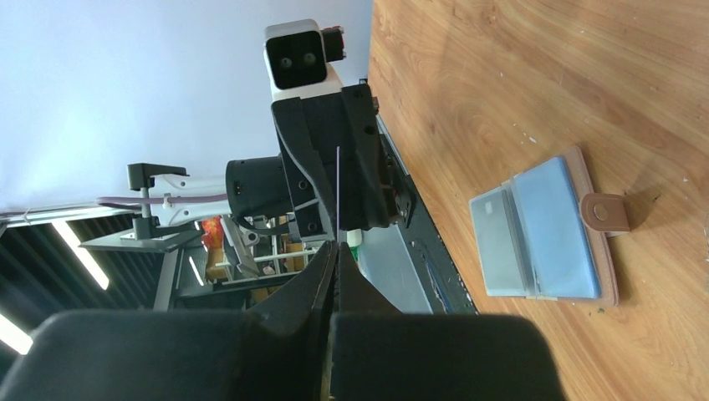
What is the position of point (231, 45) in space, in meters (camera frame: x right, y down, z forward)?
(-0.245, -0.312, 0.729)

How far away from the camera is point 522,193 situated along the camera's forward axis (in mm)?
287

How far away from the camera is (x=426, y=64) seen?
18.57 inches

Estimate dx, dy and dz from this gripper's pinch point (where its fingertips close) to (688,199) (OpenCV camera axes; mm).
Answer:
(174, -19, 29)

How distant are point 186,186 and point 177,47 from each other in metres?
0.442

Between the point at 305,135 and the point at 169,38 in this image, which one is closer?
the point at 305,135

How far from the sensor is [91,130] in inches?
30.91

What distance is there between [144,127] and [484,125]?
0.754m

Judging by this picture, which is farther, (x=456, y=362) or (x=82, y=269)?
(x=82, y=269)

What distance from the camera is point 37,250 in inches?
107.15

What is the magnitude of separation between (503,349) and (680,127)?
21.6 cm

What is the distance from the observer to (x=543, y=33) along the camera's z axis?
0.855 ft

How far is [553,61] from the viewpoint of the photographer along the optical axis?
0.255 m

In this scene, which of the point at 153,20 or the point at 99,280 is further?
the point at 99,280

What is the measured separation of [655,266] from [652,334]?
0.040 meters

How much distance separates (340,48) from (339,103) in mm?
49

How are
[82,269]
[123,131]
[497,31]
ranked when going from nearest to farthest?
[497,31]
[123,131]
[82,269]

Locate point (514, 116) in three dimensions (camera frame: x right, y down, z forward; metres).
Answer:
(0.139, -0.070, 0.305)

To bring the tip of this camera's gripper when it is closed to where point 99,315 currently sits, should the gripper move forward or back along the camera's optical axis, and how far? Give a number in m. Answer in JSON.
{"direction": "back", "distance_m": 0.116}

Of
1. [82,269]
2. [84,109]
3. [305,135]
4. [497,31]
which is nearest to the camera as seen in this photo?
[305,135]

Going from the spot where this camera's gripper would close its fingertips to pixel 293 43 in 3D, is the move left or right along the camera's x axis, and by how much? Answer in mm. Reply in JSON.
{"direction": "left", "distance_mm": 35}

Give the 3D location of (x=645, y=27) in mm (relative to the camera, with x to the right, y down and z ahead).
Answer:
(156, -91, 189)

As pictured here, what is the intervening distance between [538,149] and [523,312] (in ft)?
0.486

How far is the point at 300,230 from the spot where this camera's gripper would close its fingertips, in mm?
98

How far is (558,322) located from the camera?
10.98 inches

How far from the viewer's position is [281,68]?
0.257 m

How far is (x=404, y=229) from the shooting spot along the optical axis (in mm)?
639
